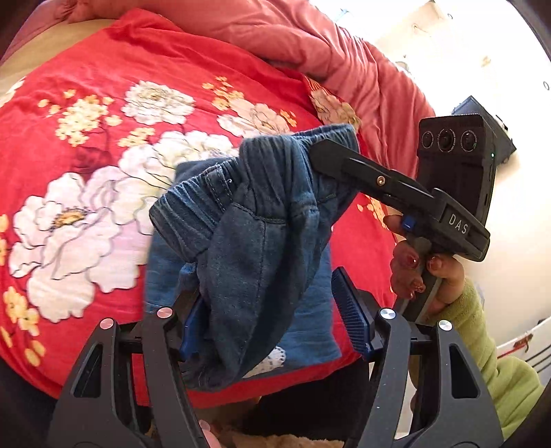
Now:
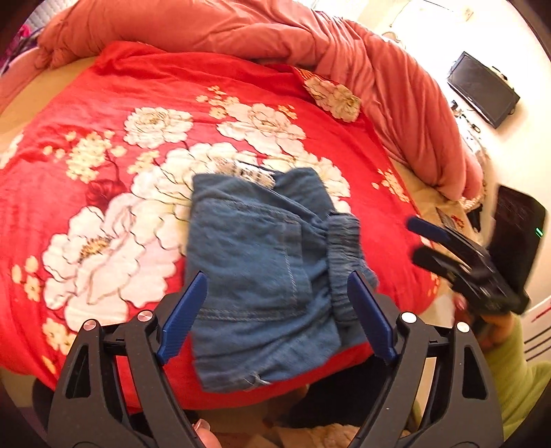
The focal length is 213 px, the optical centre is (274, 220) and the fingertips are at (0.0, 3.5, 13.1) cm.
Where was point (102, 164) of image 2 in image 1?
[94, 130]
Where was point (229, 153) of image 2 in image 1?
[225, 147]
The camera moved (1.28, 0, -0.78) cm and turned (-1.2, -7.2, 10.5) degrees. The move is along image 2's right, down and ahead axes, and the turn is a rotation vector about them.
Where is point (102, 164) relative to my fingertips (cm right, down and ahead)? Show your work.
In image 1: (94, 130)
Lens distortion: too large to triangulate
Estimated depth ≈ 19.5 cm
Right of the camera ≈ -21.8 cm
Down from the camera ≈ -7.0 cm
Offset = (right, down, depth) - fingertips = (-21.8, -7.0, 19.5) - (0.0, 3.5, 13.1) = (-21.8, -10.5, 6.4) cm
Between the fingers? no
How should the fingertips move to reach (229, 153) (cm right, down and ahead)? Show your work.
In image 1: (225, 147)
Lens distortion: too large to triangulate
Estimated depth ≈ 28.4 cm
Right of the camera ≈ -6.4 cm
Down from the camera ≈ -9.3 cm
Offset = (right, down, depth) - fingertips = (-6.4, -9.3, 28.4) - (0.0, 3.5, 13.1) = (-6.4, -12.8, 15.3) cm
Between the fingers? no
